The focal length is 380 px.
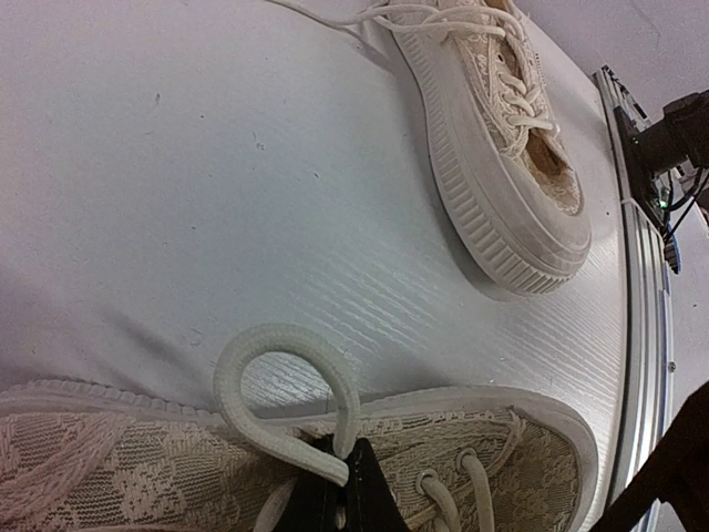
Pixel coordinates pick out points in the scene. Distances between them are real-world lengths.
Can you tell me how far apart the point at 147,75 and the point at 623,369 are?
1.258 feet

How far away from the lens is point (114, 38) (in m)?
0.149

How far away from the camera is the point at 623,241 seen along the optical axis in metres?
0.311

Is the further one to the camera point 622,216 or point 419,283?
point 622,216

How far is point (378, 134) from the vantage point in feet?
0.655

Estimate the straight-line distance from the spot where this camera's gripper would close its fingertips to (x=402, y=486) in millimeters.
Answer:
23

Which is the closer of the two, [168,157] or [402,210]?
[168,157]

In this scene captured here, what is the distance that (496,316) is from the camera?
0.194 meters

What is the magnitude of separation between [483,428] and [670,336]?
1.106ft

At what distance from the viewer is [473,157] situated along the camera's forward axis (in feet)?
0.587

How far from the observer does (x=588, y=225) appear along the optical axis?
0.596 ft

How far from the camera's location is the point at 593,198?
304mm

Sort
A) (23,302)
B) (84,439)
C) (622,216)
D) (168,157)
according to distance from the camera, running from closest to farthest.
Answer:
(84,439), (23,302), (168,157), (622,216)

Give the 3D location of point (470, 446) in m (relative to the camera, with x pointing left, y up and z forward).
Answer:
(-0.041, -0.061, 0.108)

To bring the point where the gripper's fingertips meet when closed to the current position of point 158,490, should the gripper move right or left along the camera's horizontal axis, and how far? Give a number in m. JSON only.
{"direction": "left", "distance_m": 0.042}

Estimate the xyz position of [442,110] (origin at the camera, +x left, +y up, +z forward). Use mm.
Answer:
(-57, 86, 202)

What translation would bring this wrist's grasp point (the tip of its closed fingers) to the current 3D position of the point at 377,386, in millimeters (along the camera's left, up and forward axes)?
(-13, -1, 58)

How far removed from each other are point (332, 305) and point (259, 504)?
8.9 cm

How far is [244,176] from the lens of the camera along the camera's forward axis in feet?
0.514

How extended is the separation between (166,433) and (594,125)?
0.509m

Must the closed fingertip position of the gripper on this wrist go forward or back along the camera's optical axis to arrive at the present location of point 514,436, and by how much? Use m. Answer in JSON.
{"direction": "forward", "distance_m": 0.022}

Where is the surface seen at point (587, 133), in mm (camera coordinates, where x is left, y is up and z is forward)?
(-279, 144, 356)

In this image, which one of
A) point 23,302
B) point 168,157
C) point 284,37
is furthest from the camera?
point 284,37

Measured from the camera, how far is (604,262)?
0.275 m

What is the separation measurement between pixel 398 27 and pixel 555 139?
4.71 inches

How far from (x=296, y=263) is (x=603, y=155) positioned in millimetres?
399

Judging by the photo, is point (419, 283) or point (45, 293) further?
point (419, 283)
